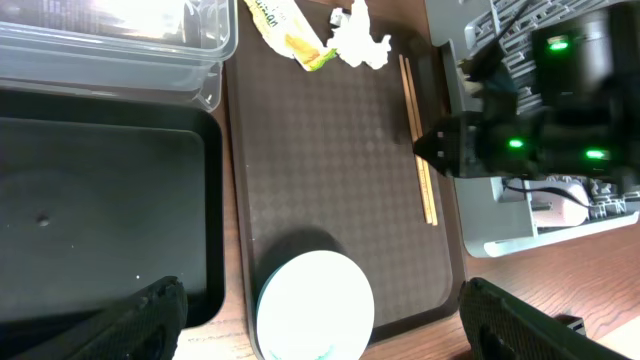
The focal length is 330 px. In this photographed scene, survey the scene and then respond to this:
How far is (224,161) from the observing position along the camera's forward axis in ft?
1.067

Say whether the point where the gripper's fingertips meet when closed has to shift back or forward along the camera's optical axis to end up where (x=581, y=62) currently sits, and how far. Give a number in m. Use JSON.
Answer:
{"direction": "forward", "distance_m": 0.122}

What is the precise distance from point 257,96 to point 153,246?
183 mm

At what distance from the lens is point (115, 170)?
28.2 cm

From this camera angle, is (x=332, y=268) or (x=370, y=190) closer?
(x=332, y=268)

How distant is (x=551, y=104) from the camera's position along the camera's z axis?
243 mm

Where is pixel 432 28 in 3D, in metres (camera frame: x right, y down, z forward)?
(0.170, -0.235, 0.500)

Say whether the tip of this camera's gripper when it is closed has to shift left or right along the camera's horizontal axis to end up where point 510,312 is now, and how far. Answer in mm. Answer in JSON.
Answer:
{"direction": "right", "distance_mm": 42}

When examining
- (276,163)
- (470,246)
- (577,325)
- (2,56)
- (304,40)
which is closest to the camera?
(2,56)

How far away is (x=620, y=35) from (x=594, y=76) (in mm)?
26

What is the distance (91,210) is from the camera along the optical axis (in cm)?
27.0

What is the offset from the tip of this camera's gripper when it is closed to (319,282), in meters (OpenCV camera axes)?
(-0.003, 0.071, 0.238)

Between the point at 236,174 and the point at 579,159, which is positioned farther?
the point at 236,174

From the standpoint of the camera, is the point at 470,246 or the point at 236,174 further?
the point at 470,246

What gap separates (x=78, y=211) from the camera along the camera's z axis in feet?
0.870

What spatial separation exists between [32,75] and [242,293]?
0.824 feet

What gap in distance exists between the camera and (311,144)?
1.231ft

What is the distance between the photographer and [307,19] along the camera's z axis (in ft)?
1.298

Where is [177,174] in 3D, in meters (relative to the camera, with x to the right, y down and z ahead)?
(-0.137, -0.005, 0.304)

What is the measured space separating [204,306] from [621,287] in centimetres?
80.0

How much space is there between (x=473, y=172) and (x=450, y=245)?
16.5cm

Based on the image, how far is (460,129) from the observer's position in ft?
1.028

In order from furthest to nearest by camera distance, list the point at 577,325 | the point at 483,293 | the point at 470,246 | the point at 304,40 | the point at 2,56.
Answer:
the point at 577,325, the point at 470,246, the point at 304,40, the point at 2,56, the point at 483,293

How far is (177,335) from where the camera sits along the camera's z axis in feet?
0.319

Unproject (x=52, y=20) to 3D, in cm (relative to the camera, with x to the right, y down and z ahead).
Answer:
(-23.3, -13.8, 27.7)

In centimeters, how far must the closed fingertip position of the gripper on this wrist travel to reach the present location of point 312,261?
22.5

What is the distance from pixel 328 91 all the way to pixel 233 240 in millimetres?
208
